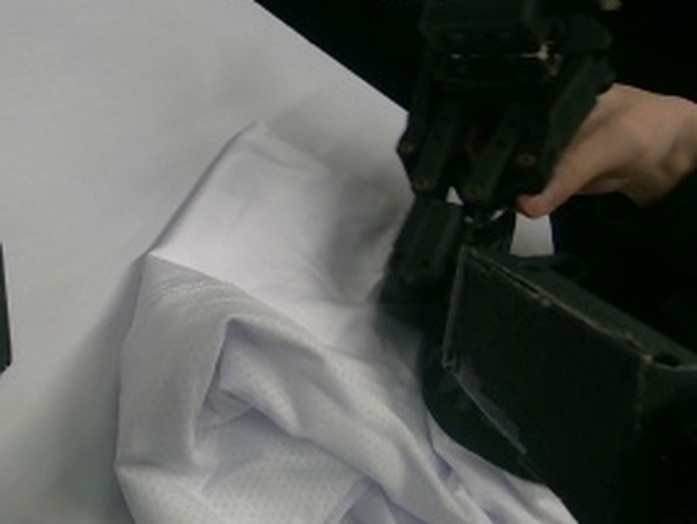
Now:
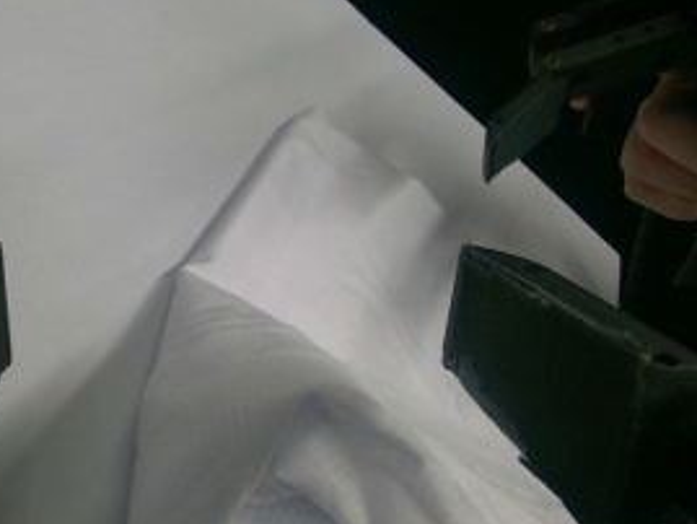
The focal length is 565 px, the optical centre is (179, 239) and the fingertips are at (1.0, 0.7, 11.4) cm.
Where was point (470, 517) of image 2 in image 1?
[368, 399]
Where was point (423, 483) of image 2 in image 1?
[328, 377]
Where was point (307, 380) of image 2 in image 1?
[232, 313]
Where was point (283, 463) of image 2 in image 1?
[223, 377]
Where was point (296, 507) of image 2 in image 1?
[250, 421]
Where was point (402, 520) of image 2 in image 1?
[319, 409]
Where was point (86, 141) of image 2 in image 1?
[64, 165]
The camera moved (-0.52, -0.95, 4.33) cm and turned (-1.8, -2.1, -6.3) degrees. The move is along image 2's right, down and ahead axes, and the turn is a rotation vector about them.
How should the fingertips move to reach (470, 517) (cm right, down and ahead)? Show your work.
Match in image 1: (368, 399)
Lens distortion: small
With the camera's turn undone = (368, 399) rotated by (1.8, 2.1, 6.3) degrees = (372, 403)
Disparity in y = 403 − 517 = -114 px
Pixels from centre = 403 − 239 = 164 px
Depth = (focal length × move down − pixels from centre × move ahead) / disparity = (565 × (-0.95) − 164 × 4.33) / (-114) = (-536.75 − 710.12) / (-114) = -1246.87 / (-114) = 10.9 cm
Right of the camera = (x − centre x) × depth / focal length = (470 − 179) × 10.9 / 565 = 5.6 cm
Down from the camera = (y − centre y) × depth / focal length = (517 − 239) × 10.9 / 565 = 5.4 cm
Offset = (right, down, depth) − fingertips = (5.6, 5.4, 10.9) − (1.0, 0.7, 11.4) = (4.6, 4.7, -0.5) cm
If I closed now, would that point be between the fingertips? no
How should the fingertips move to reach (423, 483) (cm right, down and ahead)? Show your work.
Match in image 1: (328, 377)
Lens distortion: small
With the camera's turn undone = (328, 377) rotated by (1.8, 2.1, 6.3) degrees = (334, 376)
Disparity in y = 376 − 483 = -107 px
Pixels from centre = 376 − 239 = 137 px
Depth = (focal length × move down − pixels from centre × move ahead) / disparity = (565 × (-0.95) − 137 × 4.33) / (-107) = (-536.75 − 593.21) / (-107) = -1129.96 / (-107) = 10.6 cm
Right of the camera = (x − centre x) × depth / focal length = (423 − 179) × 10.6 / 565 = 4.6 cm
Down from the camera = (y − centre y) × depth / focal length = (483 − 239) × 10.6 / 565 = 4.6 cm
Offset = (right, down, depth) − fingertips = (4.6, 4.6, 10.6) − (1.0, 0.7, 11.4) = (3.6, 3.9, -0.8) cm
If I closed now, would that point be between the fingertips? no
